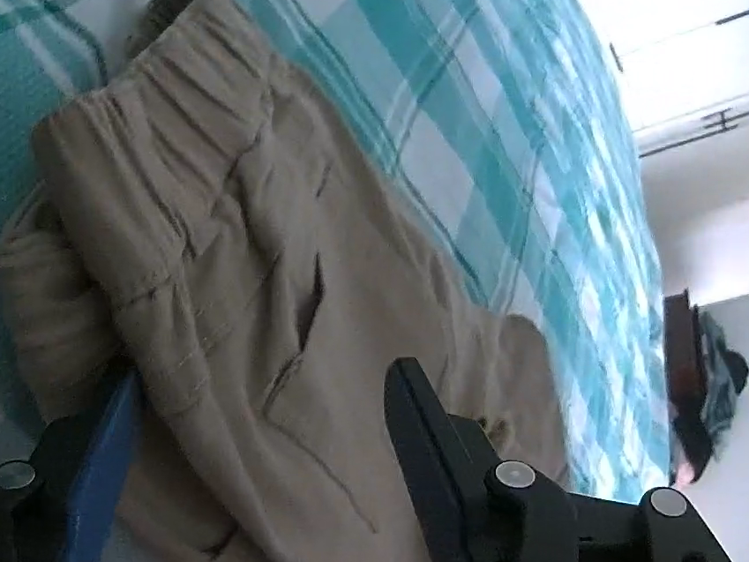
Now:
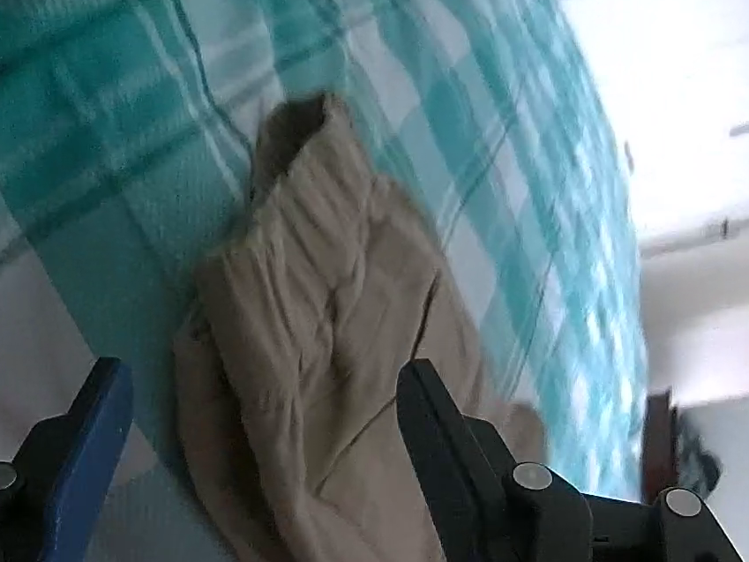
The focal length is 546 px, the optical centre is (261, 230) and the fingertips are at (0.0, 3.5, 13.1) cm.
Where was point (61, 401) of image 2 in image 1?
out of view
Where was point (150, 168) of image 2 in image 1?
out of view
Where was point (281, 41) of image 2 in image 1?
out of view
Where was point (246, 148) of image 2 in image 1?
[88, 42]
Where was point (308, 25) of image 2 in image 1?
out of view
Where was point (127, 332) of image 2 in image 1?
out of view
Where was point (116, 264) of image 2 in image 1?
out of view
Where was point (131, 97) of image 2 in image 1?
out of view
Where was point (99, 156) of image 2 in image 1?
out of view
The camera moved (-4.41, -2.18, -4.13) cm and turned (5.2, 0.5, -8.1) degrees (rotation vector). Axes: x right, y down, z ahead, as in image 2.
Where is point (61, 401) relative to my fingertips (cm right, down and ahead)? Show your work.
Match in image 1: out of view, so can't triangulate
Estimated depth ≈ 14.2 cm
Right of the camera ≈ -5.7 cm
Down from the camera ≈ 4.9 cm
From the fingertips = (right, down, depth) - fingertips = (-5.7, 4.9, 14.2) - (0.0, 3.5, 13.1) = (-5.7, 1.4, 1.1) cm
If I closed now, would that point be between the fingertips? no
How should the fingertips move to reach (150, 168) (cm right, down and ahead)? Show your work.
Match in image 1: out of view, so can't triangulate
Estimated depth ≈ 17.3 cm
Right of the camera = (x - centre x) × depth / focal length = (150 - 261) × 17.3 / 546 = -3.5 cm
Down from the camera = (y - centre y) × depth / focal length = (168 - 230) × 17.3 / 546 = -2.0 cm
From the fingertips = (right, down, depth) - fingertips = (-3.5, -2.0, 17.3) - (0.0, 3.5, 13.1) = (-3.5, -5.5, 4.2) cm
If I closed now, would that point be between the fingertips? no
